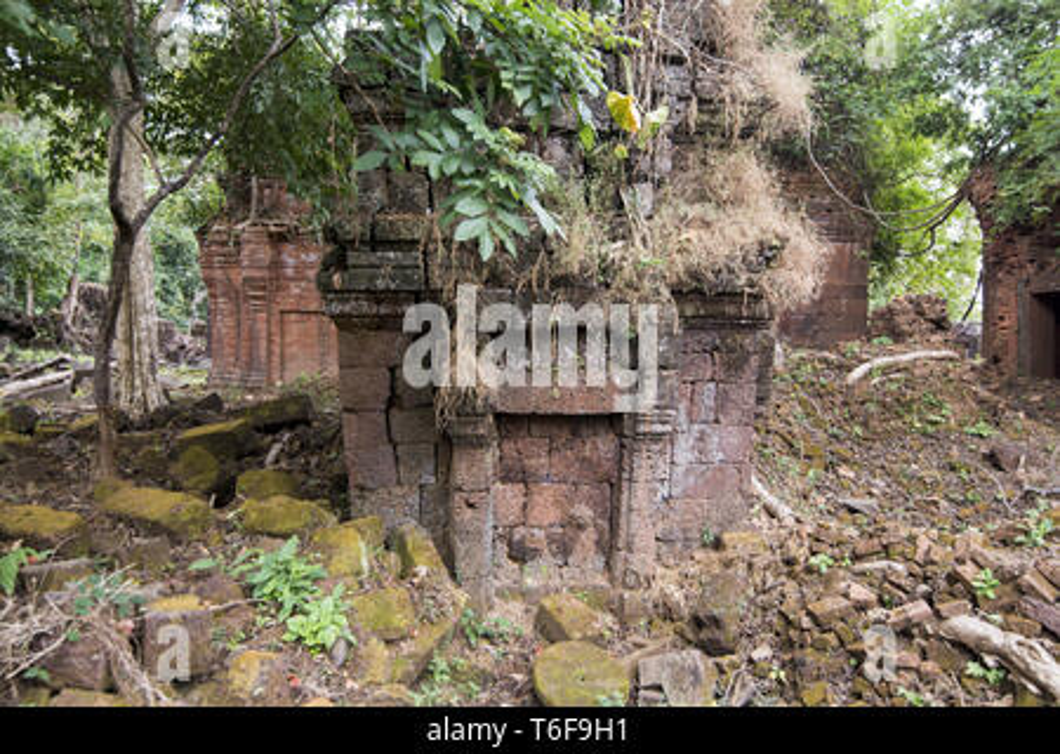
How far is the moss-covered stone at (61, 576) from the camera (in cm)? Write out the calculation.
Endpoints: (18, 581), (94, 569)
Actual size ≈ 37.7 cm
Size in the image = √((94 - 18)² + (581 - 569)²) = 77 px
Focal length ≈ 530 px
Depth = focal length × actual size / size in the image = 530 × 37.7 / 77 = 259.5 cm
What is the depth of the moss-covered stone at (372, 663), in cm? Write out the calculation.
Endpoints: (374, 637), (374, 683)
Actual size ≈ 23.3 cm
Size in the image = 683 - 637 = 46 px
Depth = focal length × actual size / size in the image = 530 × 23.3 / 46 = 268.5 cm
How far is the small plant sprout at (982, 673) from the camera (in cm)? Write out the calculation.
Endpoints: (965, 667), (1005, 679)
Actual size ≈ 23.1 cm
Size in the image = √((1005 - 965)² + (679 - 667)²) = 42 px
Depth = focal length × actual size / size in the image = 530 × 23.1 / 42 = 291.5 cm
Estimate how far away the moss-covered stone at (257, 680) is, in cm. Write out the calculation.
Endpoints: (224, 678), (289, 677)
Actual size ≈ 29.3 cm
Size in the image = √((289 - 224)² + (678 - 677)²) = 65 px
Depth = focal length × actual size / size in the image = 530 × 29.3 / 65 = 238.9 cm
